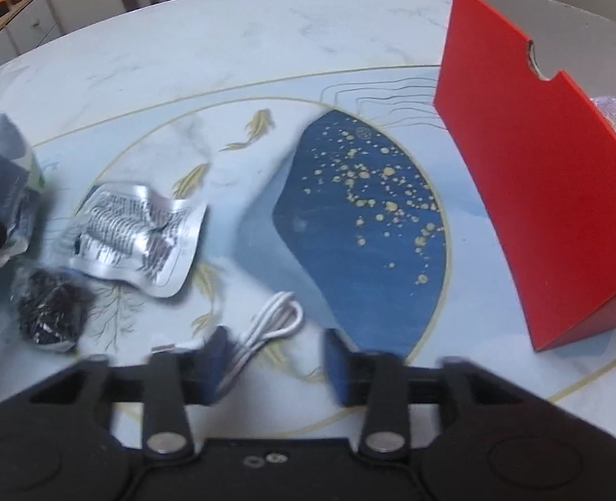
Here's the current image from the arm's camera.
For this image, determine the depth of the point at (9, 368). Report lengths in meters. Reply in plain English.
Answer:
Maybe 0.166 metres.
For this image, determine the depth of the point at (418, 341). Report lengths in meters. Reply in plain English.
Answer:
Maybe 0.177 metres.
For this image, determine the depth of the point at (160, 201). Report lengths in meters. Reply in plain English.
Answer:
Maybe 0.214 metres.
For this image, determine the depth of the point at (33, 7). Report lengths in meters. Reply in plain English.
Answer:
Maybe 0.672 metres.
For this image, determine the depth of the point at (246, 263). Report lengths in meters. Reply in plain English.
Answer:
Maybe 0.203 metres.
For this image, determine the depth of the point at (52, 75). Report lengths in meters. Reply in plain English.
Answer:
Maybe 0.355 metres.
